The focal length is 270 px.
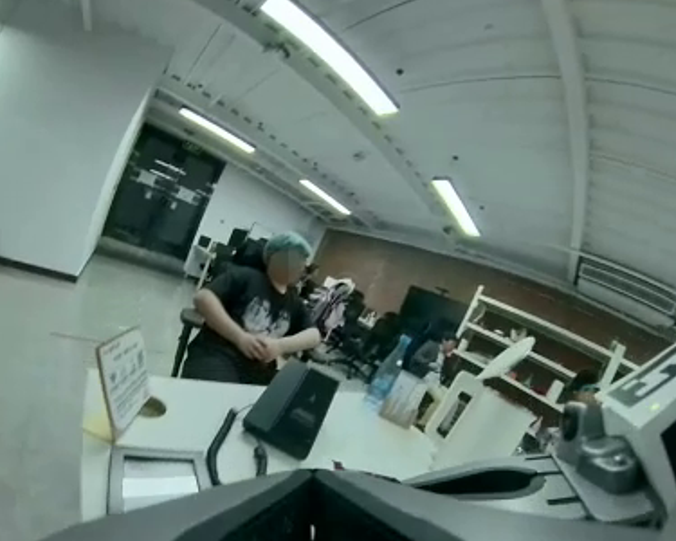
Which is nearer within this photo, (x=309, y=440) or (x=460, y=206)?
(x=309, y=440)

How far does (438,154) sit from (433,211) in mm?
1188

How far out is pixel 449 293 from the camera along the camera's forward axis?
461.3cm

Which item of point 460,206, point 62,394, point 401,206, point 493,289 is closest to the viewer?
point 62,394

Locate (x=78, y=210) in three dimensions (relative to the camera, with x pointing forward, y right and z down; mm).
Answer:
(2290, -2767, -841)

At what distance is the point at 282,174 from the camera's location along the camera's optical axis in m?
5.051

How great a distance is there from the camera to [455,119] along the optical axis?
7.833 feet

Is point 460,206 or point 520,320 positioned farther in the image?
point 520,320

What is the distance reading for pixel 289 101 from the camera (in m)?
3.162

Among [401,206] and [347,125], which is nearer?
[347,125]

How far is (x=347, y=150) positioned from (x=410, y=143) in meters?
1.079

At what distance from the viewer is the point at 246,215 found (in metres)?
5.445

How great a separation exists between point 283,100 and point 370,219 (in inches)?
122.59

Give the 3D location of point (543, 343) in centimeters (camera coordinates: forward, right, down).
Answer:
(331.9, 293.5, 87.4)

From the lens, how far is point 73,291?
2.156 metres

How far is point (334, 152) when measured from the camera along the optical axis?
13.375ft

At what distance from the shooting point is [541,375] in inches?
123.50

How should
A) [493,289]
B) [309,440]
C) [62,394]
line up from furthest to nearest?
[493,289], [62,394], [309,440]

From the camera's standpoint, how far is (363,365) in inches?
166.15

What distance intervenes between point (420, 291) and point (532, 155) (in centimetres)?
280.1

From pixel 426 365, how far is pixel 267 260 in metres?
2.460

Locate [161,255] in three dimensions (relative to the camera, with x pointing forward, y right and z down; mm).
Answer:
(4823, -3444, -445)

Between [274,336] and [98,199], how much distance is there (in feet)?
9.375
